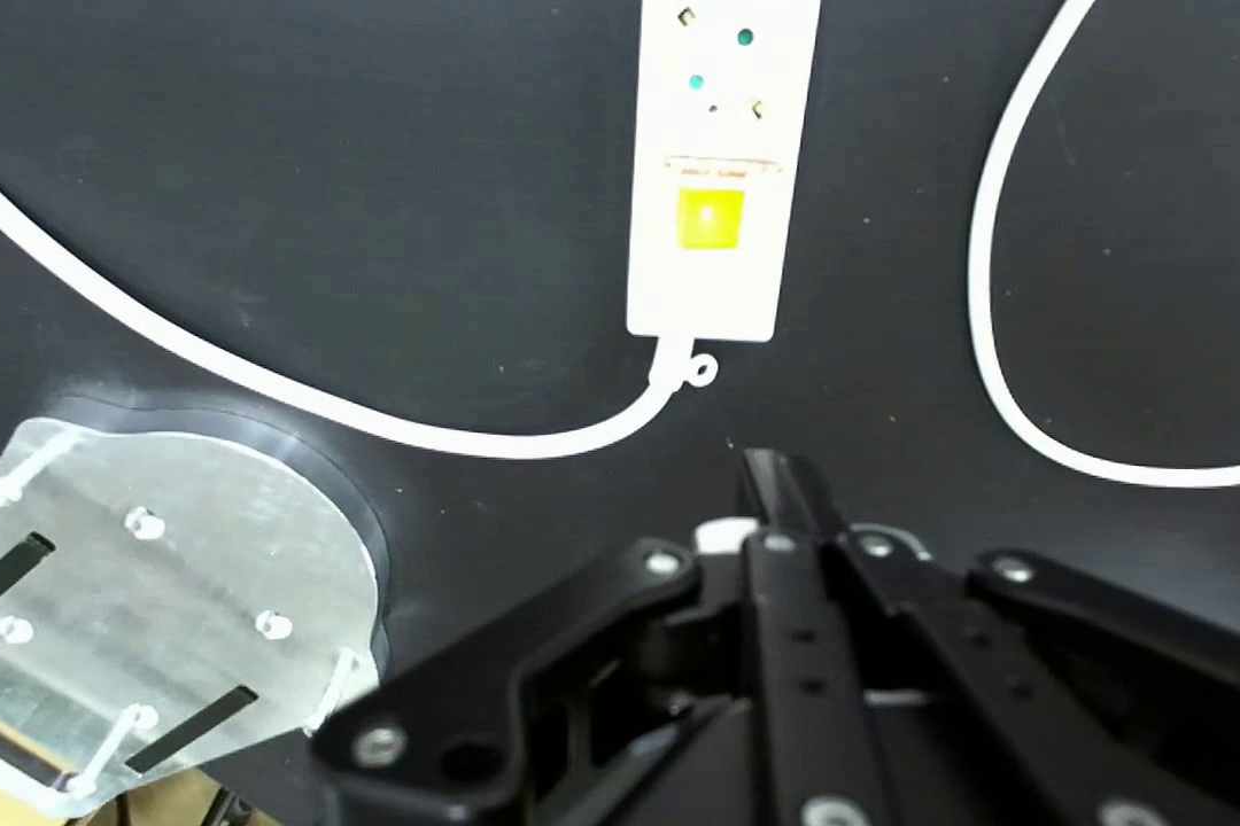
If you stood in front of the camera looking at it, would the metal plate seen at (142,600) be on your left?
no
Because of the metal plate seen at (142,600), which side of the frame is the safe lane, right or left?
right
